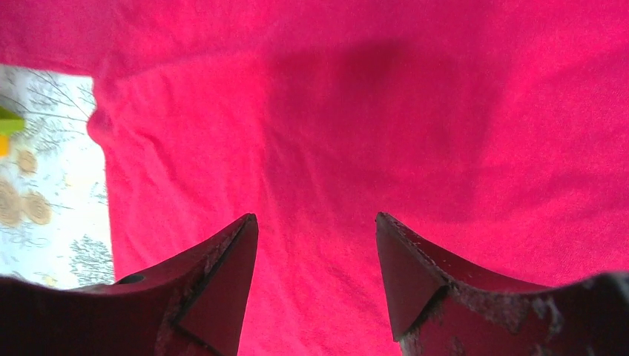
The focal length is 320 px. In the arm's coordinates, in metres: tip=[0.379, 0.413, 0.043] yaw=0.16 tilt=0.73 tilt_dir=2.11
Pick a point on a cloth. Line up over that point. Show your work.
Cloth: at (311, 113)
Spot straight below the gripper: (332, 204)
Gap right in the picture ≈ -0.011 m
Gap up in the picture ≈ 0.049 m
Picture right, in the arm's axes = (cos(yaw), sin(yaw)) = (cos(0.16), sin(0.16)) = (0.987, 0.159)
Picture up, in the arm's axes = (-sin(yaw), cos(yaw)) = (-0.159, 0.987)
Move = gap right × picture right + gap up × picture up = -0.011 × (0.987, 0.159) + 0.049 × (-0.159, 0.987) = (-0.019, 0.047) m
Goal = tip + move = (0.379, 0.413) + (-0.019, 0.047) = (0.360, 0.460) m
Distance to move = √((-0.019)² + 0.047²) = 0.051 m
Lined up already (within 0.02 m)? 0.051 ≥ 0.02, so no
